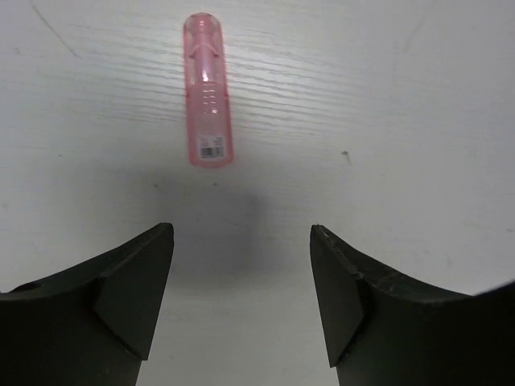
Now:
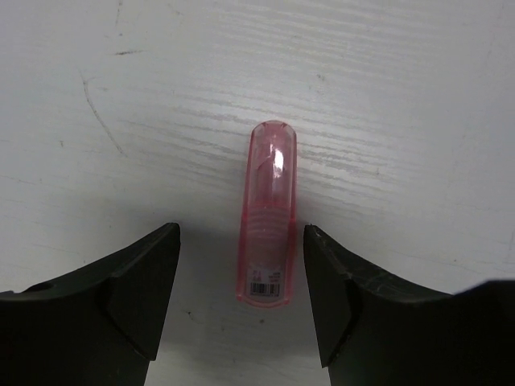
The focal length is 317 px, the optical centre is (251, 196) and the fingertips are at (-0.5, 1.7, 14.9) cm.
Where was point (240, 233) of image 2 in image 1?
[186, 110]
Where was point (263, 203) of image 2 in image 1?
[201, 83]
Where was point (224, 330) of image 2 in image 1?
[186, 196]
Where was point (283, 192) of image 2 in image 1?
[216, 74]
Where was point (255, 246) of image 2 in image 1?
[200, 119]
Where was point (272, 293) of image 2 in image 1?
[218, 154]
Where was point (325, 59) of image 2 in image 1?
out of view
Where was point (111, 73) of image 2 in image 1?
out of view
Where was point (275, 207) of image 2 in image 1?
[211, 86]
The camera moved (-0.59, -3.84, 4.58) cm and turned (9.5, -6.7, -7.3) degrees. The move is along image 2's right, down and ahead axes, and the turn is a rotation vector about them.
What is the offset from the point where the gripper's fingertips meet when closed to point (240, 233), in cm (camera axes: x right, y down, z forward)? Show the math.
Match in image 1: (186, 110)
Lens distortion: small
With the camera's turn undone = (186, 110) rotated by (-9.5, 6.7, 7.3) degrees = (233, 160)
Shift in y = 160 - 233 = -73 px
Pixels from centre = 160 - 196 = -36 px
Depth = (focal length · move down - pixels from centre · move ahead) / shift = (317 · (-3.84) - (-36) · 4.58) / (-73) = (-1217.28 - (-164.88)) / (-73) = -1052.4 / (-73) = 14.4 cm
Right of the camera = (x - centre x) · depth / focal length = (240 - 251) · 14.4 / 317 = -0.5 cm
Down from the camera = (y - centre y) · depth / focal length = (233 - 196) · 14.4 / 317 = 1.7 cm
From the fingertips = (right, down, depth) - fingertips = (-0.5, 1.7, 14.4) - (-0.5, 1.7, 14.9) = (0.0, 0.0, -0.5) cm
Between the fingers? yes
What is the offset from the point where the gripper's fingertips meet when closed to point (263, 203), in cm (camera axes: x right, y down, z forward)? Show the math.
Match in image 1: (201, 83)
Lens distortion: small
With the camera's turn undone = (201, 83) rotated by (-9.5, 6.7, 7.3) degrees = (251, 137)
Shift in y = 137 - 203 = -66 px
Pixels from centre = 137 - 196 = -59 px
Depth = (focal length · move down - pixels from centre · move ahead) / shift = (317 · (-3.84) - (-59) · 4.58) / (-66) = (-1217.28 - (-270.22)) / (-66) = -947.06 / (-66) = 14.3 cm
Right of the camera = (x - centre x) · depth / focal length = (263 - 251) · 14.3 / 317 = 0.5 cm
Down from the camera = (y - centre y) · depth / focal length = (203 - 196) · 14.3 / 317 = 0.3 cm
From the fingertips = (right, down, depth) - fingertips = (0.5, 0.3, 14.3) - (-0.5, 1.7, 14.9) = (1.0, -1.4, -0.6) cm
Between the fingers? maybe
